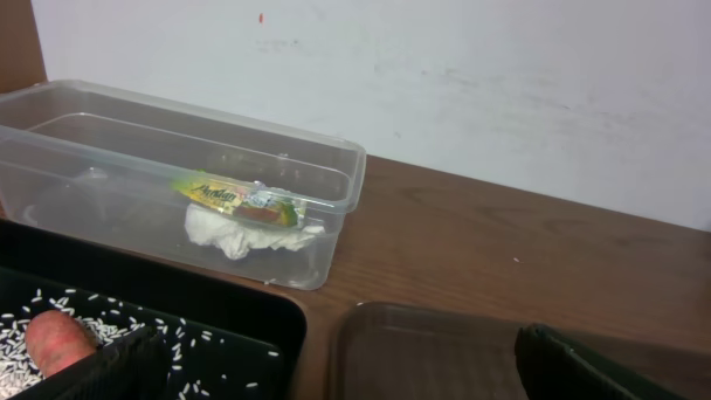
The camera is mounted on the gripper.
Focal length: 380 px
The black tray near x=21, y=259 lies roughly 11.9 inches from the fingertips.
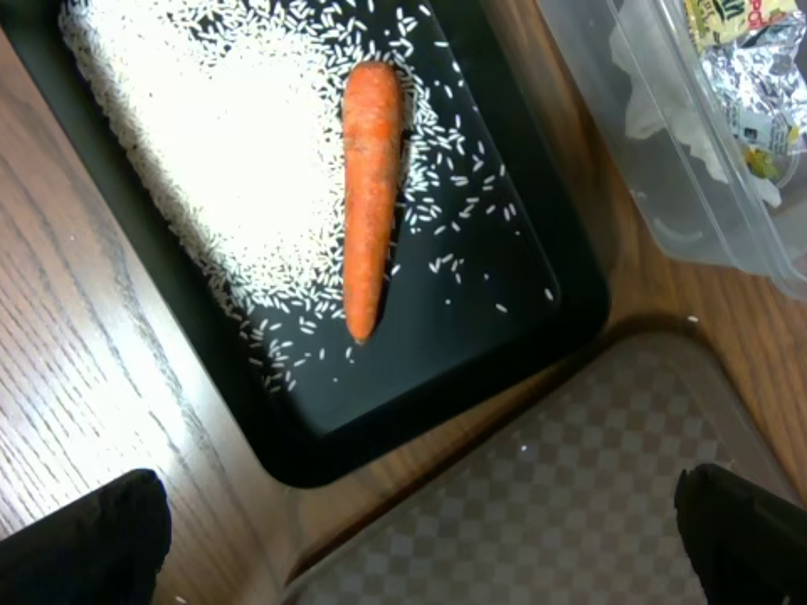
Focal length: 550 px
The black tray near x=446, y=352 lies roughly 7.9 inches from the fingertips.
